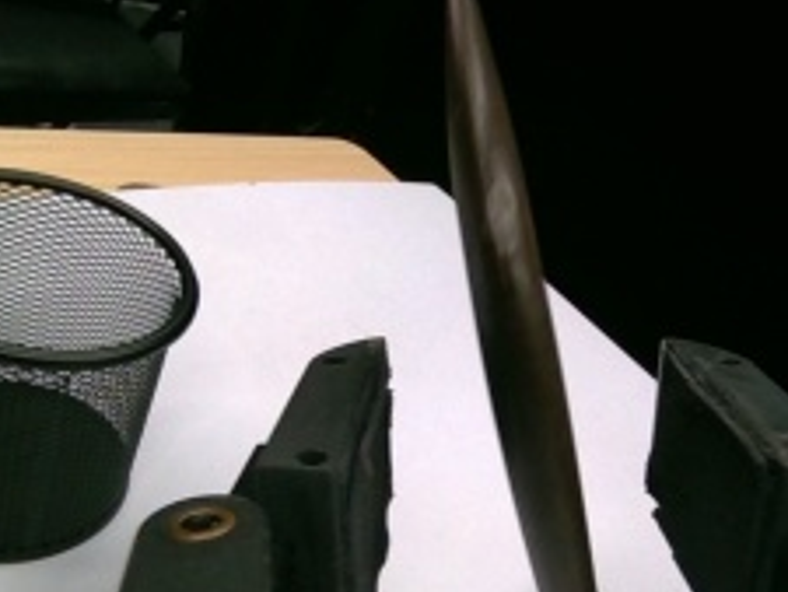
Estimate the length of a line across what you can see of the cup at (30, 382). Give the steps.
Actual span ≈ 12.8 cm
Edges: (15, 171), (43, 556)
Span in the image = √((43 - 15)² + (556 - 171)²) = 386 px
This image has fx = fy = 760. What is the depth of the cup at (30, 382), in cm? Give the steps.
Distance = focal length × actual span / span in the image = 760 × 12.8 / 386 = 25.2 cm
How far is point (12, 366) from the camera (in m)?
0.198
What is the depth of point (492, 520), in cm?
38.1
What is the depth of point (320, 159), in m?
0.631
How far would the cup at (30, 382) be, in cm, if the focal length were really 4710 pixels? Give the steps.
Distance = focal length × actual span / span in the image = 4710 × 12.8 / 386 = 156.2 cm
